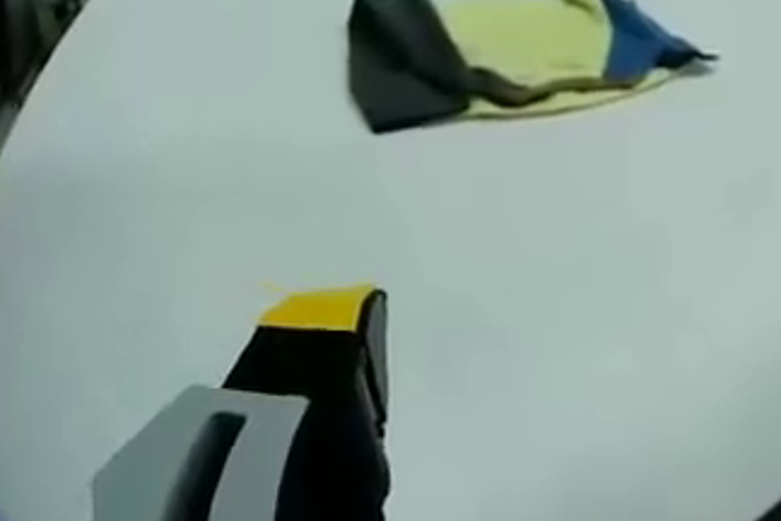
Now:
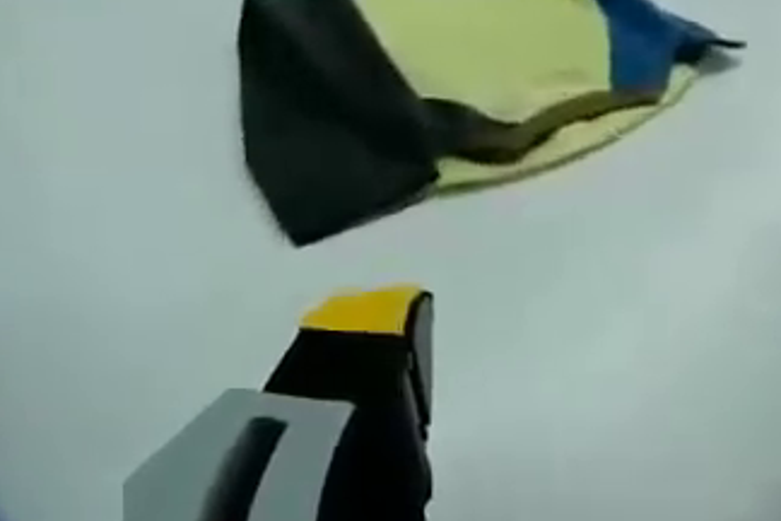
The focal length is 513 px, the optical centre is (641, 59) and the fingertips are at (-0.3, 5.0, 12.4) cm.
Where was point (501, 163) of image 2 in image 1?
[511, 107]
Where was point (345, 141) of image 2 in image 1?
[416, 85]
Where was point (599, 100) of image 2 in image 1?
[589, 81]
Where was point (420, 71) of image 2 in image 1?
[472, 52]
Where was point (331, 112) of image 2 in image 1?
[410, 69]
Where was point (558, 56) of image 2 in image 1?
[569, 52]
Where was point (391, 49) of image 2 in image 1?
[456, 37]
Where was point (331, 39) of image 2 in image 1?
[416, 28]
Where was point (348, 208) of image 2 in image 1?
[411, 119]
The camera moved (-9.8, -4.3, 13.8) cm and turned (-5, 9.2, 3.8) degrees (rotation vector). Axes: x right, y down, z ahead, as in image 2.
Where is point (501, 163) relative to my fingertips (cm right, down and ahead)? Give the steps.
Same point in image 1: (511, 107)
Lens distortion: small
Corrected for the turn = (511, 107) rotated by (5, -9.2, -3.8) degrees = (422, 75)
Disparity in y = 75 - 163 = -88 px
Pixels from centre = 75 - 59 = 16 px
Depth = (focal length * move down - pixels from centre * move ahead) / disparity = (513 * (-4.3) - 16 * 13.8) / (-88) = (-2205.9 - 220.8) / (-88) = -2426.7 / (-88) = 27.6 cm
Right of the camera ~ -7.9 cm
Down from the camera ~ 5.9 cm
Offset = (right, down, depth) - fingertips = (-7.9, 5.9, 27.6) - (-0.3, 5.0, 12.4) = (-7.6, 0.9, 15.2) cm
Would closing now pinch that exact spot? no
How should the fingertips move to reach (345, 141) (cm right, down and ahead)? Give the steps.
Same point in image 1: (416, 85)
Lens distortion: too large to triangulate
Depth by eye ~ 24.3 cm
Right of the camera ~ -16.1 cm
Down from the camera ~ 4.4 cm
Offset = (right, down, depth) - fingertips = (-16.1, 4.4, 24.3) - (-0.3, 5.0, 12.4) = (-15.8, -0.6, 11.9) cm
Would closing now pinch that exact spot? no
